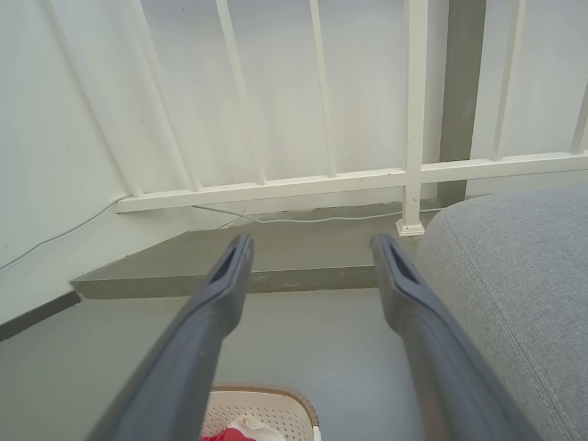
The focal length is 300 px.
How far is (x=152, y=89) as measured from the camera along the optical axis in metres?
0.863

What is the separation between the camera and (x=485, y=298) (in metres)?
0.298

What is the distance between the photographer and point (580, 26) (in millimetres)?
617

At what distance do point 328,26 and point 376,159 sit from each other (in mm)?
416

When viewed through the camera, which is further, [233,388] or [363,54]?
[363,54]

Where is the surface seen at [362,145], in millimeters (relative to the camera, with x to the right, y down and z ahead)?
(226, -244, 966)

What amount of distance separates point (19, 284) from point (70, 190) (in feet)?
0.973

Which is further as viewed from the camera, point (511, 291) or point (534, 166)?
point (534, 166)

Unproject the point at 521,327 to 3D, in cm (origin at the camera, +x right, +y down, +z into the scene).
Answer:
(20.0, 9.4, 25.2)

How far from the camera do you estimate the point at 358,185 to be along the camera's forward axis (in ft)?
2.543

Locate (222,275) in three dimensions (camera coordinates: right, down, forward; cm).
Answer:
(-2.2, 1.7, 9.3)

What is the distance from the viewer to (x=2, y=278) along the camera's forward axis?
79.2cm

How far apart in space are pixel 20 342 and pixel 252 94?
0.973 metres

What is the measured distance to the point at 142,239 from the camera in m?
0.990

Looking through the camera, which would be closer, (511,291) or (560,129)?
(511,291)

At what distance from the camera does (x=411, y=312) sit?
76 mm

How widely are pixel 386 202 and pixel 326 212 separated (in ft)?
0.682

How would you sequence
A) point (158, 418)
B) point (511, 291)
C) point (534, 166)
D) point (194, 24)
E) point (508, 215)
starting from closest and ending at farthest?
point (158, 418), point (511, 291), point (508, 215), point (534, 166), point (194, 24)

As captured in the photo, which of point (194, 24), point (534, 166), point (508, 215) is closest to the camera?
point (508, 215)

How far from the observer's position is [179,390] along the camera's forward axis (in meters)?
0.060

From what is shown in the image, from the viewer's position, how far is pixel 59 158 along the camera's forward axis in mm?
789

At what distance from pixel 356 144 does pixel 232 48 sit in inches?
18.81

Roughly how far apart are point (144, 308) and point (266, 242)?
0.388 metres
